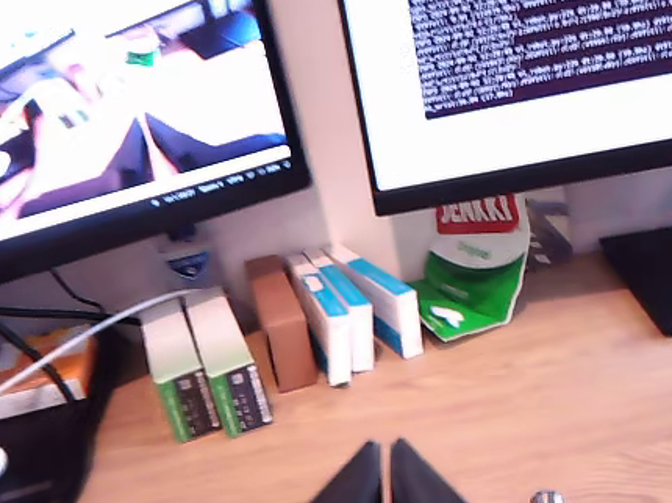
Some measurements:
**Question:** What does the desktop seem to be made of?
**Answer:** It seems to be made of light wood or a wood-look laminate.

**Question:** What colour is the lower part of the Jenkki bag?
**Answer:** Bright green

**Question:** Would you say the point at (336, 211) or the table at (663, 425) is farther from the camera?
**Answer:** the point at (336, 211)

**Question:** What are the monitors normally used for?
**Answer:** They are normally used to display images and text from a computer.

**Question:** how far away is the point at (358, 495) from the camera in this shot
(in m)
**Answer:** roughly 0.103 m

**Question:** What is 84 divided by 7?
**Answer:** 12

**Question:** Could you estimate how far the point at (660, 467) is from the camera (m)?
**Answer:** roughly 0.357 m

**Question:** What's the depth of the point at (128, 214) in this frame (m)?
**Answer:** roughly 0.499 m

